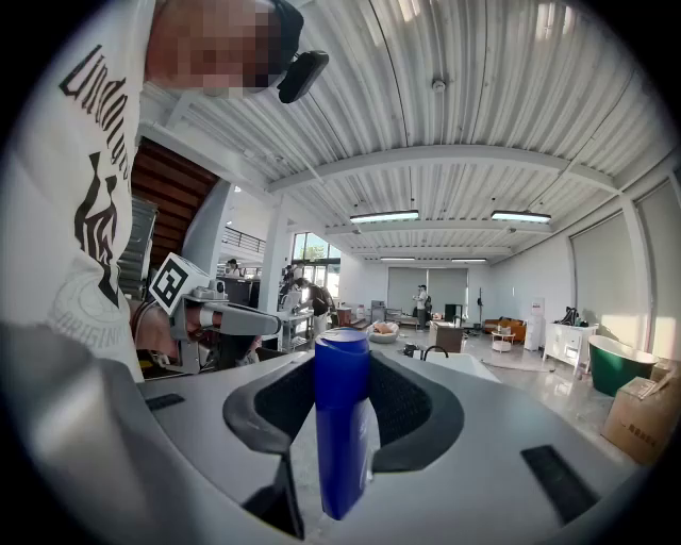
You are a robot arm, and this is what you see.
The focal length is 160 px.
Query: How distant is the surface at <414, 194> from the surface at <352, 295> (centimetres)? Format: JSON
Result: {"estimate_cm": 437.5}
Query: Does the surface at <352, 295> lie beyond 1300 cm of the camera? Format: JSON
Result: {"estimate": false}
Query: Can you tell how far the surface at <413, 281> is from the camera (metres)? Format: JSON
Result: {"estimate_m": 5.754}
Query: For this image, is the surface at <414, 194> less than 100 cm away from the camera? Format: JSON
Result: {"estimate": false}
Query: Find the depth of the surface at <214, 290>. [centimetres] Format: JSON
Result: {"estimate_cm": 21.9}
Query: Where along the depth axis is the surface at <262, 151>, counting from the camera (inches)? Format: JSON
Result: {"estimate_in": 65.8}
